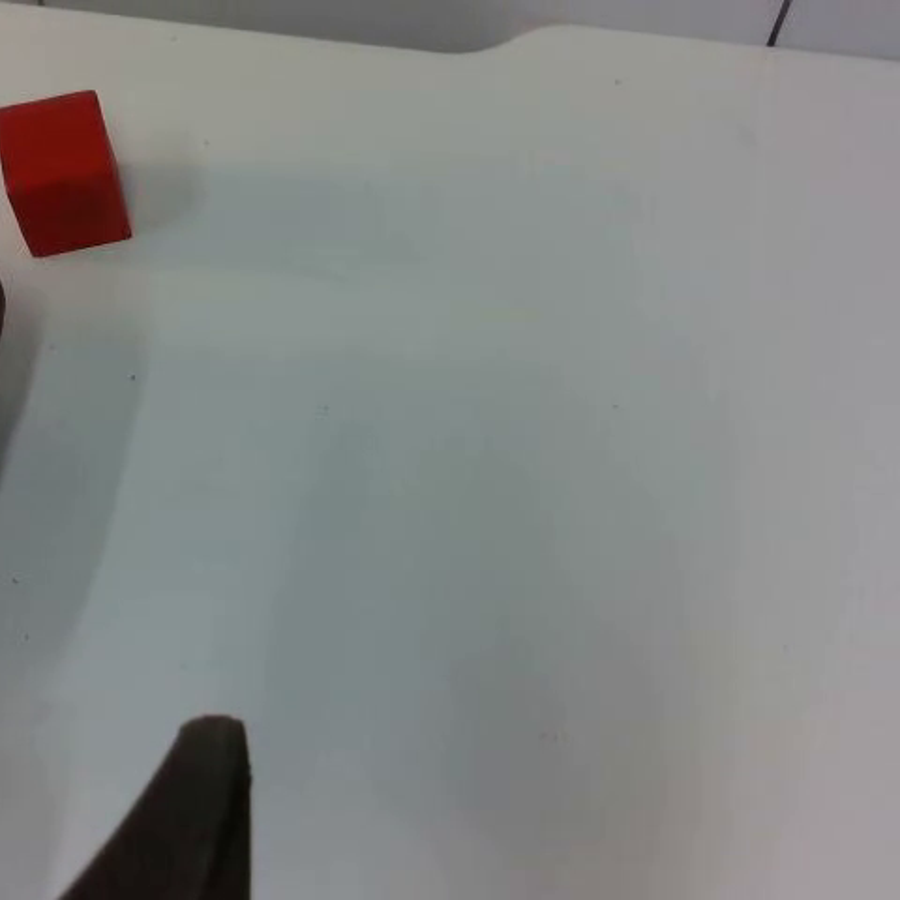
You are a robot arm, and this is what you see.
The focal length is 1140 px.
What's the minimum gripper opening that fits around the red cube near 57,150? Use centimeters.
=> about 4.9 centimeters
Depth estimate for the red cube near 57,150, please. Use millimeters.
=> about 514 millimeters
